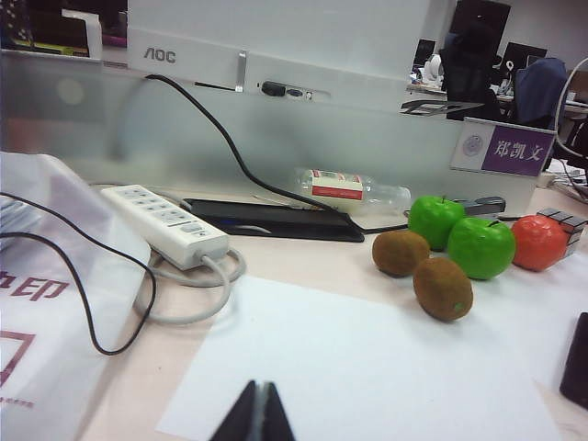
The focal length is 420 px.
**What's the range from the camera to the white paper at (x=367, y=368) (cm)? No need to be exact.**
Depth: 36 centimetres.

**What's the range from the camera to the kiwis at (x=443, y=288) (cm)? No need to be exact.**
Depth: 43 centimetres.

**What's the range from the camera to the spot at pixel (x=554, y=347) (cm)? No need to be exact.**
Depth: 43 centimetres.

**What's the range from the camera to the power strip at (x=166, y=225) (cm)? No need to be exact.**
Depth: 46 centimetres.

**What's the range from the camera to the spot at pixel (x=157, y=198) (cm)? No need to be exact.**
Depth: 54 centimetres.

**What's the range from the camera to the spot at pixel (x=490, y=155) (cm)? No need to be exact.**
Depth: 73 centimetres.

